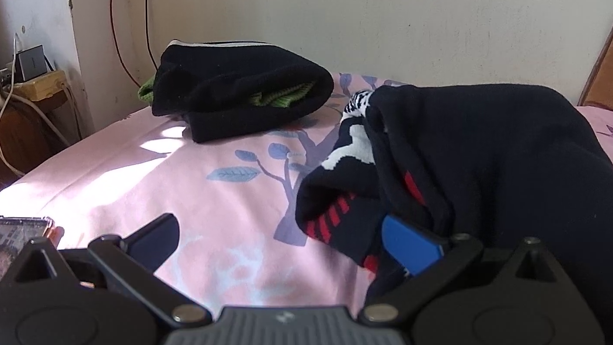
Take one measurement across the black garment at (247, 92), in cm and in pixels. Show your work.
Physical span ≈ 19.8 cm
Edge pixels: (153, 91), (329, 94)
Span in the image = √((329 - 153)² + (94 - 91)²) = 176 px
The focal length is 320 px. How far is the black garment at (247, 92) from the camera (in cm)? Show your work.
Distance from the camera = focal length · physical span / span in the image = 320 · 19.8 / 176 = 36.0 cm
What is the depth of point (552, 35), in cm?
34.9
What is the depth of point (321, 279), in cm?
16.7
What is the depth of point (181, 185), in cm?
25.8
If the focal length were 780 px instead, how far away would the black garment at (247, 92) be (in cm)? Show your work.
Distance from the camera = focal length · physical span / span in the image = 780 · 19.8 / 176 = 87.8 cm
